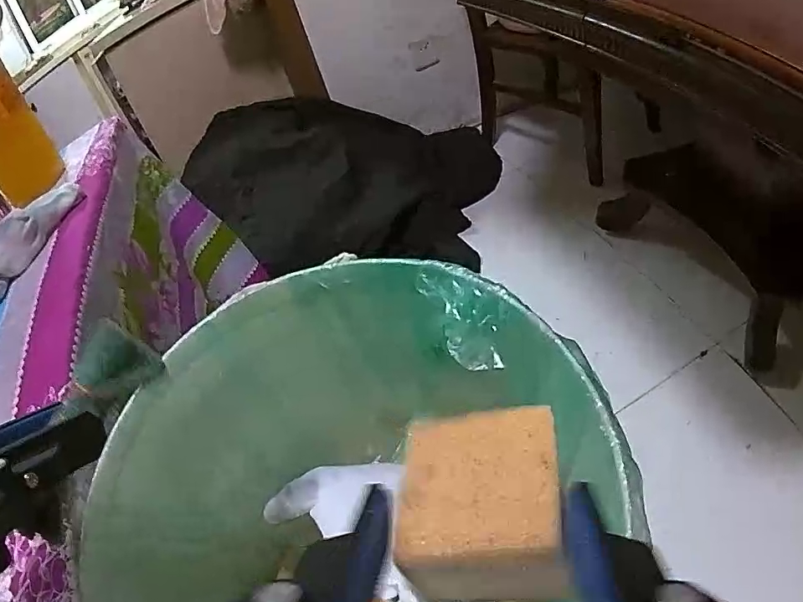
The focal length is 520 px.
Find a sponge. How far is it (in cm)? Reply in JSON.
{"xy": [481, 503], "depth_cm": 10.9}
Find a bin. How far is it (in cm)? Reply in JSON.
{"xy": [213, 431], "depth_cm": 25.4}
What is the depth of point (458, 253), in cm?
124.8
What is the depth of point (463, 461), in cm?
11.7
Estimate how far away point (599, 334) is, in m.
1.053
